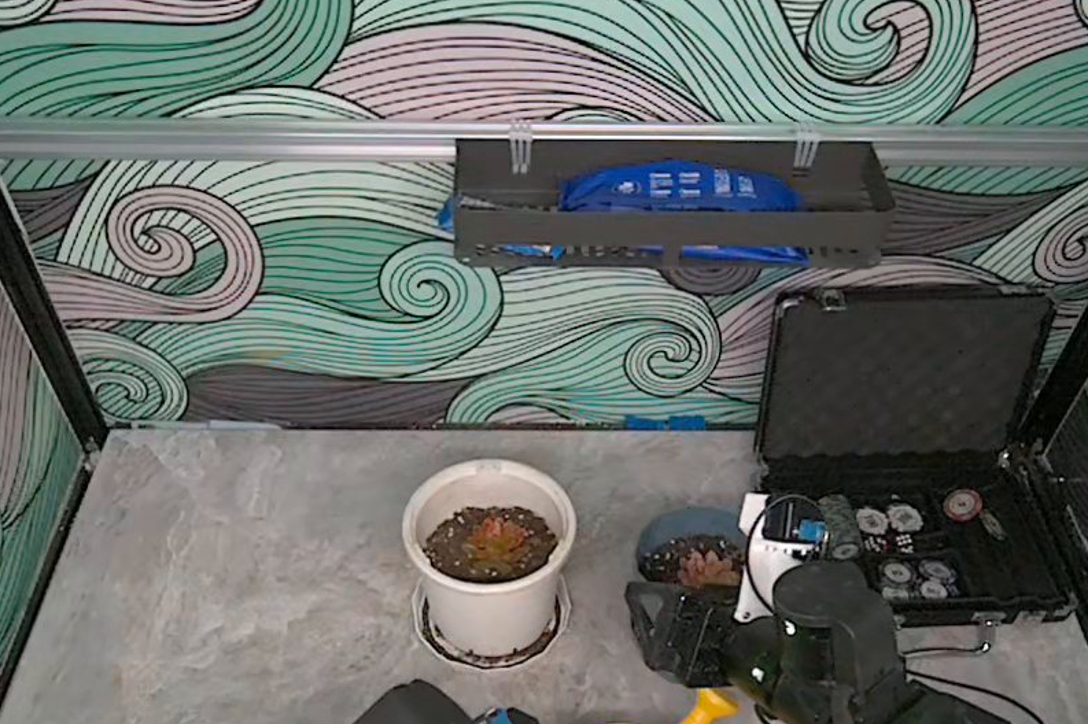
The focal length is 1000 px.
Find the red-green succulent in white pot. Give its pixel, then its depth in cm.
(479, 543), 97.9 cm
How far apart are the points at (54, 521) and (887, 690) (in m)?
0.980
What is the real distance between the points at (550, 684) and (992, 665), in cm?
45.3
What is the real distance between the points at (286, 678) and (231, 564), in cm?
16.7
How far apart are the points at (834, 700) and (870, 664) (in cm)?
3.0
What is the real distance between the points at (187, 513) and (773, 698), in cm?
74.9
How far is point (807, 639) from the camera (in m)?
0.600
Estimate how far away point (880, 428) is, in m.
1.133
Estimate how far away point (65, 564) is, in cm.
110.8
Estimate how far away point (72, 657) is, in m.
1.026
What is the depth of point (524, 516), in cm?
102.6
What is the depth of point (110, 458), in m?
1.204
